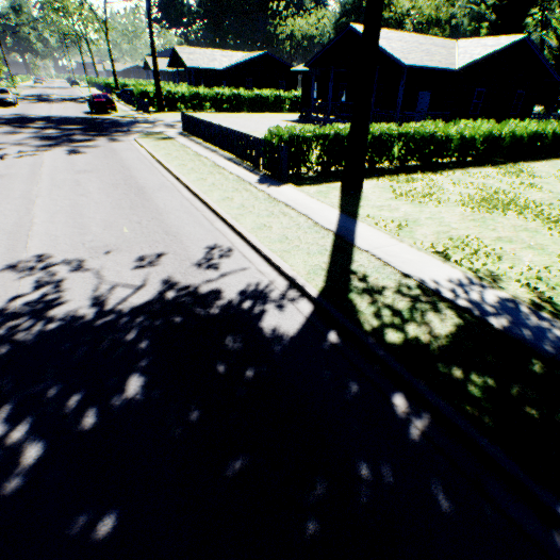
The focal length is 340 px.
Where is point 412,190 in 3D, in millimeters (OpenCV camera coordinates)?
(5031, -3382, 12820)

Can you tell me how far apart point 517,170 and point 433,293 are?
15.1 meters

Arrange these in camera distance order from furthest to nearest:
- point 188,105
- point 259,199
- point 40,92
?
1. point 40,92
2. point 188,105
3. point 259,199

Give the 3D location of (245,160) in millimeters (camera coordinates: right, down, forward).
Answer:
(-1576, -5539, 16250)

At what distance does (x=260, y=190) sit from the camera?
11.9 m

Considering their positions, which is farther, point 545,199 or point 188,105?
point 188,105

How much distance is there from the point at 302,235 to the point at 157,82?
120ft

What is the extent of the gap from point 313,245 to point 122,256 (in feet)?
13.5

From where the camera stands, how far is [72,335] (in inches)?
199

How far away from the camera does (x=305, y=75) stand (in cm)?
3764

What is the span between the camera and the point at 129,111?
3728 cm

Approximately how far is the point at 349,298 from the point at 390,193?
7.97m

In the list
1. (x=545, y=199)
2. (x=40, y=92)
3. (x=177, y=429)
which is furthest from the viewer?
(x=40, y=92)

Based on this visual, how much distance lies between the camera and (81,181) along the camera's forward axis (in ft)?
41.2

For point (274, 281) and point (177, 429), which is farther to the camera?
point (274, 281)

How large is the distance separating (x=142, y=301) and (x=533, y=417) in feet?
19.1

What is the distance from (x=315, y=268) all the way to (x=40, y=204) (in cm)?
842

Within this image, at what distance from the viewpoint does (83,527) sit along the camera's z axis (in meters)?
2.85

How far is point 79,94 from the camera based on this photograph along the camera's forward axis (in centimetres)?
6567

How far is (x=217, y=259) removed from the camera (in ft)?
24.3

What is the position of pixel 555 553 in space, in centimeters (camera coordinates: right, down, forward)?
(232, 230, 264)

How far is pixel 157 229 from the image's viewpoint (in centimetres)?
880

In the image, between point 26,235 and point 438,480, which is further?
point 26,235
